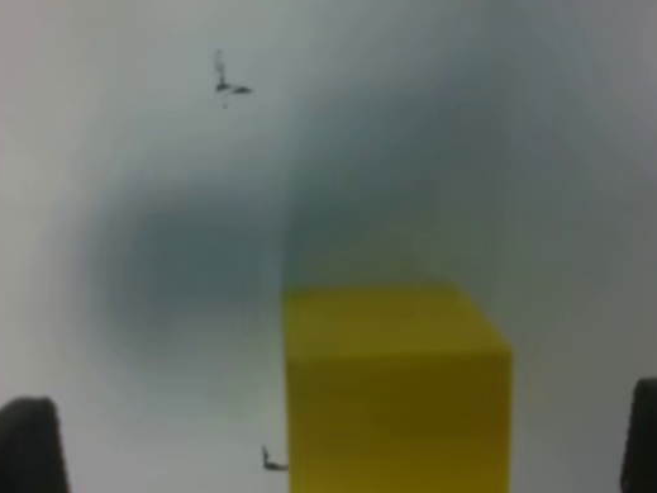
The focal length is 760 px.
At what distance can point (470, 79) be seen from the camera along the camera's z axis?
159 mm

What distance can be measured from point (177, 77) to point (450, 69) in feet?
0.186

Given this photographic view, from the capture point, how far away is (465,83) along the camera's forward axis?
0.524 feet

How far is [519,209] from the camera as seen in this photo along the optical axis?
16.5cm

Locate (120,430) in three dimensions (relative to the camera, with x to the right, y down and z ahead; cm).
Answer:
(-4.7, 4.1, 17.2)

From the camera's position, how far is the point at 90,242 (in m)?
0.164

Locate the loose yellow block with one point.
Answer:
(398, 408)

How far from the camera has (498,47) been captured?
0.159 m

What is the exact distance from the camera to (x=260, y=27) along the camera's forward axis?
0.514ft

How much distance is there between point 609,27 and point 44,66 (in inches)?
4.58

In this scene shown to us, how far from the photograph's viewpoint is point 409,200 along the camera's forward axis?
164mm

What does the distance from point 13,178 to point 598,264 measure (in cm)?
12.6

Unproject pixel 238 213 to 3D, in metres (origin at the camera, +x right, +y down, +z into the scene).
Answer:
(-0.019, -0.007, 0.164)

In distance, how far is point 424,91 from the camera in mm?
160
